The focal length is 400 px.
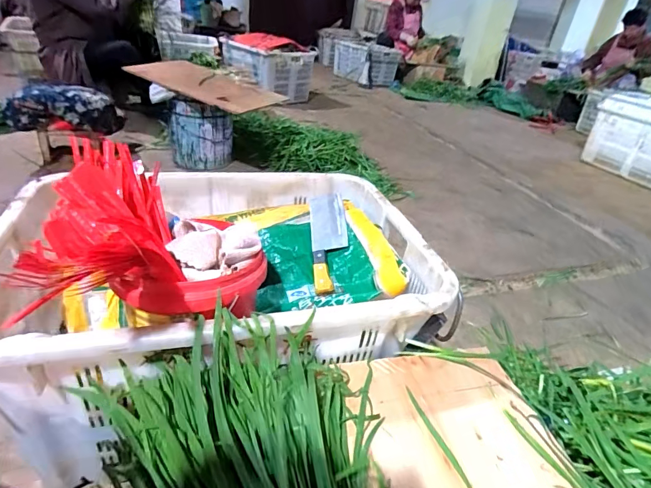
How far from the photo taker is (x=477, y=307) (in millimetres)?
1081

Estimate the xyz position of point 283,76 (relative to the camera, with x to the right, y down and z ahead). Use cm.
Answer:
(-25.1, -98.7, 239.0)

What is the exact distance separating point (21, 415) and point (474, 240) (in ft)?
4.212

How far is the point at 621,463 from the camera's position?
1.626ft

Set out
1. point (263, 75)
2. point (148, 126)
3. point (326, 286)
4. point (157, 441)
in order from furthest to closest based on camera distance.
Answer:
point (263, 75)
point (148, 126)
point (326, 286)
point (157, 441)

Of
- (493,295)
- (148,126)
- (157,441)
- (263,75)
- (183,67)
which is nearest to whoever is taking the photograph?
(157,441)

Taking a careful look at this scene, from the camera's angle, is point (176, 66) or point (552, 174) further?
point (552, 174)

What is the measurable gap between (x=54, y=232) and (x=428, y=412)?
48.1 centimetres

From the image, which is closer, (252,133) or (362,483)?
(362,483)

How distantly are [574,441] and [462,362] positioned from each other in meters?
0.172

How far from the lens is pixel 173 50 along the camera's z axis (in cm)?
214.7

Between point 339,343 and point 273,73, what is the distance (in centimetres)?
216.0

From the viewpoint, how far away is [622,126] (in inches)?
78.25

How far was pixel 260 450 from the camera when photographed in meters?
0.421

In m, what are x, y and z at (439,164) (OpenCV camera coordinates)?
(0.541, -0.375, 1.920)

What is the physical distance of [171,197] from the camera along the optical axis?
2.684 ft

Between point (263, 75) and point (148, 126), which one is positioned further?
point (263, 75)

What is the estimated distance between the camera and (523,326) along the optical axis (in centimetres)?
106.5

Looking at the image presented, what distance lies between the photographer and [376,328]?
586mm

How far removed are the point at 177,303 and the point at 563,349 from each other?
3.124ft

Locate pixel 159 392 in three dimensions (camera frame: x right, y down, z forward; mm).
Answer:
(-190, 171, 463)

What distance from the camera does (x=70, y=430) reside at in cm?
53.7

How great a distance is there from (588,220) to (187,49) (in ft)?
6.684
